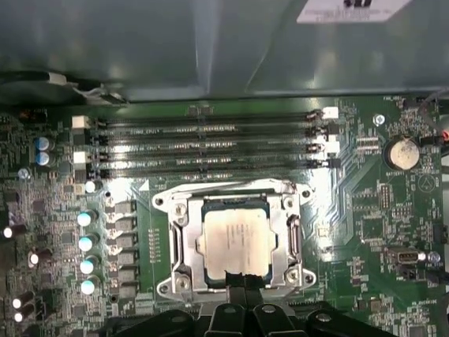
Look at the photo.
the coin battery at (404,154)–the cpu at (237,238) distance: 12.3 cm
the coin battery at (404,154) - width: 2.3 cm
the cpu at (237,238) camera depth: 19.5 cm
